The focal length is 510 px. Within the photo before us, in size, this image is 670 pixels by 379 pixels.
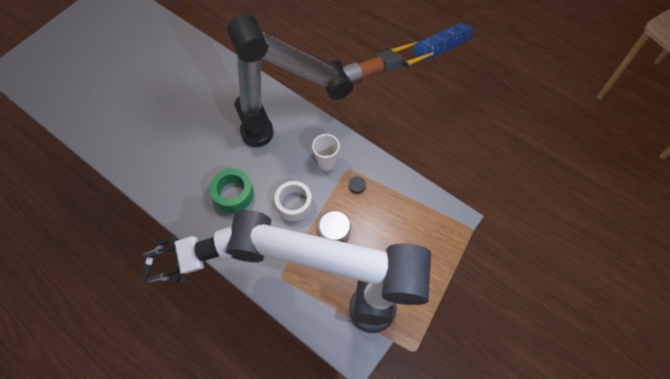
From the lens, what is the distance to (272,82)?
62.73 inches

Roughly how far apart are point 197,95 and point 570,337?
5.251 feet

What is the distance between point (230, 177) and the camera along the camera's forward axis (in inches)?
55.67

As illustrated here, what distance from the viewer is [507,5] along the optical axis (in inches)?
104.79

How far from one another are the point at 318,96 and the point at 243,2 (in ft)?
2.410

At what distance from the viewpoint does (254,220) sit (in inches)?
44.92

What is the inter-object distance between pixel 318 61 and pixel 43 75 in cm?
93.7

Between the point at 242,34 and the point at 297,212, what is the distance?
470mm

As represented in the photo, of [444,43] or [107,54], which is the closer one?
[444,43]

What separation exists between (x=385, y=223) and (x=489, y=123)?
119.1 centimetres

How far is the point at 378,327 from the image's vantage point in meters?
1.225

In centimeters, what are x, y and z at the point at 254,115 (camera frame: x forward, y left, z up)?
(136.1, 21.6, 19.7)

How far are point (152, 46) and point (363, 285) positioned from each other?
3.541ft

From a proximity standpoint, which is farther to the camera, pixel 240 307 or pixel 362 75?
pixel 240 307

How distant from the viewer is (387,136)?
2325 millimetres

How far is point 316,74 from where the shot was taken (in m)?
1.313

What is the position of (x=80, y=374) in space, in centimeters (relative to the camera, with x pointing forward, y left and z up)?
(189.8, 94.6, -68.8)

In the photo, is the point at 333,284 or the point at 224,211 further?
the point at 224,211

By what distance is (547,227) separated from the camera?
2.119 metres

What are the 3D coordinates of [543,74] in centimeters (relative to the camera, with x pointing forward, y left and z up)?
(246.2, -100.7, 55.4)

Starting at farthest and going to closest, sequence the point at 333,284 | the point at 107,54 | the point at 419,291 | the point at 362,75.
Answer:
the point at 107,54 → the point at 362,75 → the point at 333,284 → the point at 419,291

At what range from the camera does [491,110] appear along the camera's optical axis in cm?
237.6

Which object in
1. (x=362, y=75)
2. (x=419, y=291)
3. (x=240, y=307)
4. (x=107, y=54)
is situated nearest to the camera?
(x=419, y=291)
